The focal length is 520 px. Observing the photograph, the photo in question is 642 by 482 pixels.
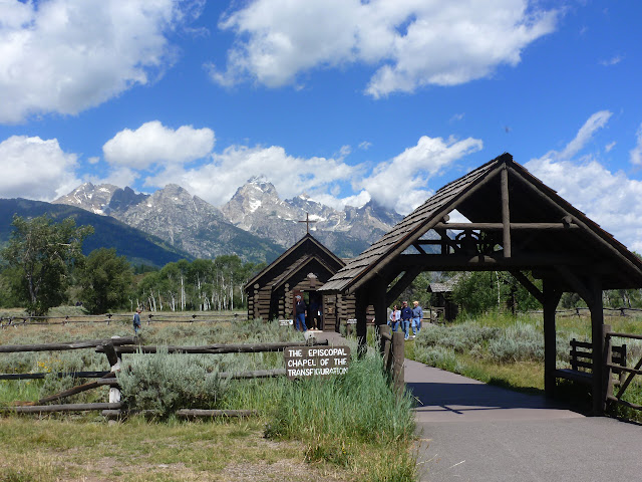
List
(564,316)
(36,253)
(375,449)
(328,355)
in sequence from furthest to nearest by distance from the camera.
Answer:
(36,253)
(564,316)
(328,355)
(375,449)

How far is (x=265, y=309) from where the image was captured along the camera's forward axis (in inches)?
1180

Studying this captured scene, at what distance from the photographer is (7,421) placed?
26.8ft

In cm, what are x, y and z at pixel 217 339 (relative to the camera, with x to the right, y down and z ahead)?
(-425, 404, 2128)

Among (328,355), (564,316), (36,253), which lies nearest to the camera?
(328,355)

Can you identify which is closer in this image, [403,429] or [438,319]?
[403,429]

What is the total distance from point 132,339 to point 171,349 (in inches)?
30.0

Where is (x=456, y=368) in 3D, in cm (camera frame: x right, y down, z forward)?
(381, 355, 1457)

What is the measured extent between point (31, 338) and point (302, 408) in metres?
25.5

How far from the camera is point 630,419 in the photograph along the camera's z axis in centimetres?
847

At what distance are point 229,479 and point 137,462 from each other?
1.34 metres

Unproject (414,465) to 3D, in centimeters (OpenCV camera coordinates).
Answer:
(96, 230, 535)

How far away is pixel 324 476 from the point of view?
5.61 metres

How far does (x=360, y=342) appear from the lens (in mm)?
9945

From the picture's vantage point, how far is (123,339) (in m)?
9.09

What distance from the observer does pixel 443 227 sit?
28.2 ft

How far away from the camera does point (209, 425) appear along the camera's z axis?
26.1 feet

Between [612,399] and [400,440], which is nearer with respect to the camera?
[400,440]

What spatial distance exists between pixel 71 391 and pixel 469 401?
7.26 meters

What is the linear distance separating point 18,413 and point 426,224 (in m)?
7.42

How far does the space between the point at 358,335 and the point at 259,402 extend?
333 centimetres

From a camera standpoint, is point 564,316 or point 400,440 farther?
point 564,316

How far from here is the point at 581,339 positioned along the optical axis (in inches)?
701
